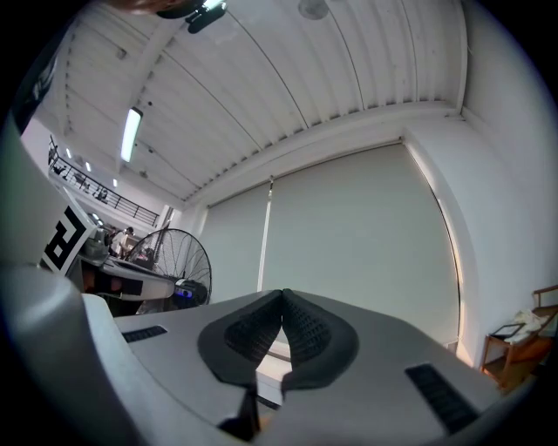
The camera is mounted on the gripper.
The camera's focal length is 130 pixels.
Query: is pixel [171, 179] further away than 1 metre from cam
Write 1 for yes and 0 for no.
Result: 1
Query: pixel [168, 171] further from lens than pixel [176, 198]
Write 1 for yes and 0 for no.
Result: 0
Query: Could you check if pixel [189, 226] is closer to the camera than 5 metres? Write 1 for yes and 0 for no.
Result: 1
